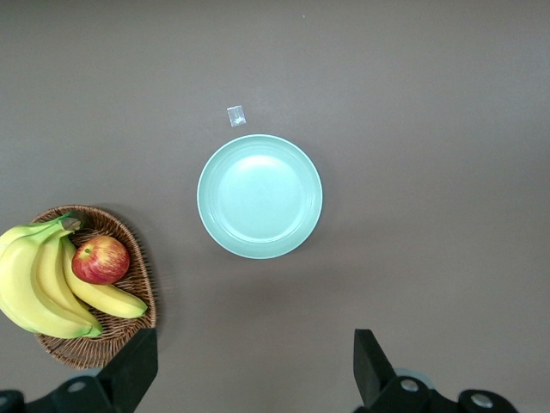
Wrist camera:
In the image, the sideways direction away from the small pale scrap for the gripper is right.
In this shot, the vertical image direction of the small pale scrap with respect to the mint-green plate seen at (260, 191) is up.
